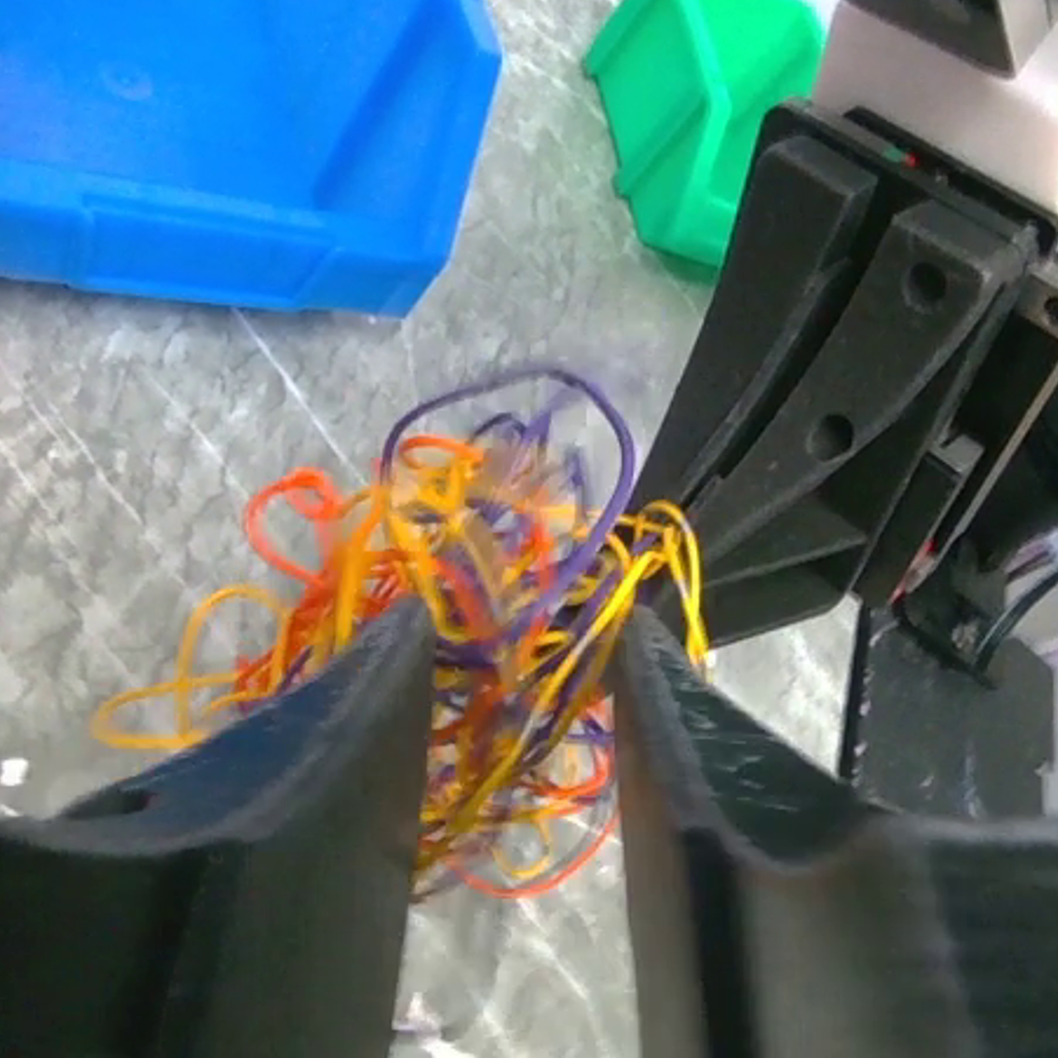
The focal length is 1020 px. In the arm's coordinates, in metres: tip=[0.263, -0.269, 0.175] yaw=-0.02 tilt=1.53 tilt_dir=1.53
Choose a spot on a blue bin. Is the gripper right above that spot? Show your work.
Blue bin: pixel (191, 102)
Going straight down, the gripper lands at: (227, 882)
Error right in the picture ≈ -0.076 m
Error up in the picture ≈ 0.272 m
Picture right, in the arm's axes = (cos(yaw), sin(yaw)) = (cos(-0.02), sin(-0.02)) = (1.000, -0.020)
Picture up, in the arm's axes = (-sin(yaw), cos(yaw)) = (0.020, 1.000)
Move = error right * picture right + error up * picture up = -0.076 * (1.000, -0.020) + 0.272 * (0.020, 1.000) = (-0.071, 0.274) m
Goal = tip + move = (0.263, -0.269) + (-0.071, 0.274) = (0.192, 0.005) m
Length of the move = sqrt((-0.071)^2 + 0.274^2) = 0.283 m
Lined up (within 0.02 m)? 0.283 >= 0.02, so no
